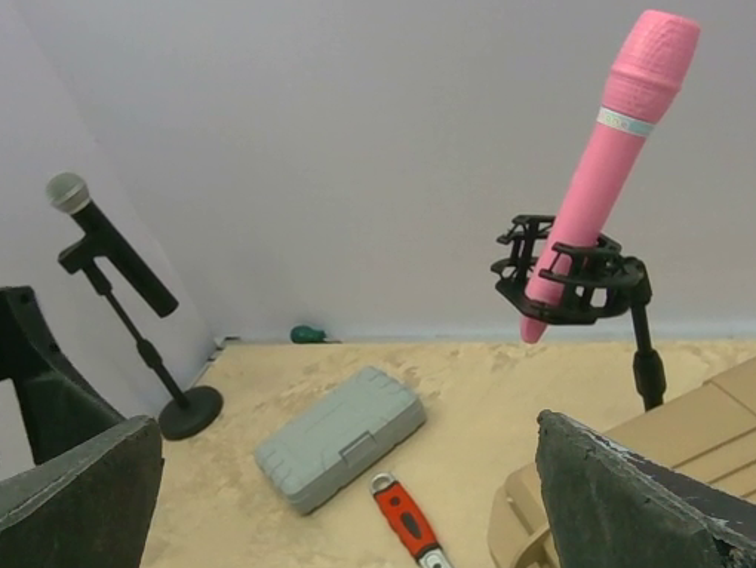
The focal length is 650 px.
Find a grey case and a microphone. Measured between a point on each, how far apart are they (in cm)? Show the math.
Grey case: at (366, 415), depth ≈ 77.6 cm
Microphone: at (654, 58), depth ≈ 38.8 cm
Offset in the image plane ≈ 30.5 cm
Depth offset = 77.6 - 38.8 = 38.8 cm
Straight-line distance = √(offset in the image plane² + depth offset²) = √(30.5² + 38.8²) = 49.4 cm
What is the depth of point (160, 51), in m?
0.830
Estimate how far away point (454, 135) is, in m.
0.737
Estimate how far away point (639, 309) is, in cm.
49.6
